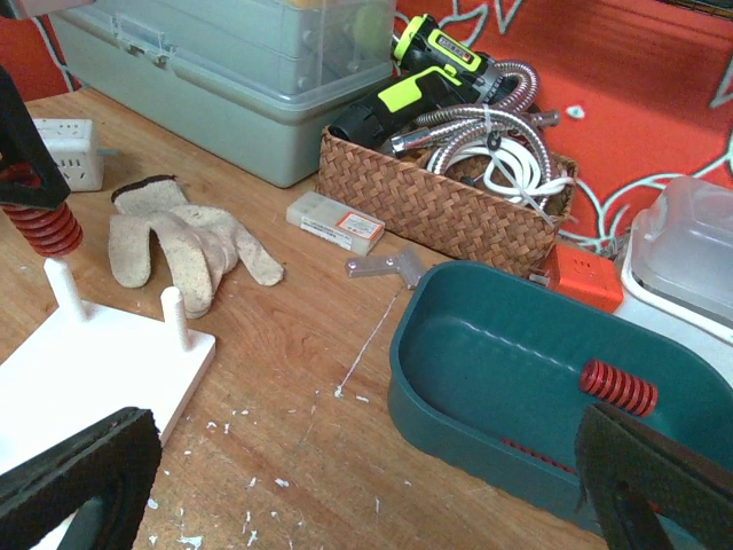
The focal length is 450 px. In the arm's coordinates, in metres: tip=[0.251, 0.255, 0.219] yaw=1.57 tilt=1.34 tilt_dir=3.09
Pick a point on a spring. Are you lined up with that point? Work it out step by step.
Spring: at (632, 394)
Where the gripper would land, going straight down: below the picture
Gap right in the picture ~ 0.252 m
Gap up in the picture ~ 0.158 m
Picture right, in the arm's axes = (cos(yaw), sin(yaw)) = (cos(1.57), sin(1.57)) = (0.001, 1.000)
Picture up, in the arm's axes = (-sin(yaw), cos(yaw)) = (-1.000, 0.001)
Move = gap right * picture right + gap up * picture up = 0.252 * (0.001, 1.000) + 0.158 * (-1.000, 0.001) = (-0.158, 0.252) m
Target = tip + move = (0.251, 0.255) + (-0.158, 0.252) = (0.093, 0.507) m
Distance to move = sqrt((-0.158)**2 + 0.252**2) = 0.297 m
Lined up (within 0.02 m)? 0.297 >= 0.02, so no
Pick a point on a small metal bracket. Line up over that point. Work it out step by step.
Small metal bracket: at (406, 264)
Where the gripper would land, going straight down: below the picture
Gap right in the picture ~ 0.074 m
Gap up in the picture ~ 0.293 m
Picture right, in the arm's axes = (cos(yaw), sin(yaw)) = (cos(1.57), sin(1.57)) = (0.001, 1.000)
Picture up, in the arm's axes = (-sin(yaw), cos(yaw)) = (-1.000, 0.001)
Move = gap right * picture right + gap up * picture up = 0.074 * (0.001, 1.000) + 0.293 * (-1.000, 0.001) = (-0.293, 0.074) m
Target = tip + move = (0.251, 0.255) + (-0.293, 0.074) = (-0.042, 0.329) m
Distance to move = sqrt((-0.293)**2 + 0.074**2) = 0.302 m
Lined up before the move (within 0.02 m)? 0.302 >= 0.02, so no
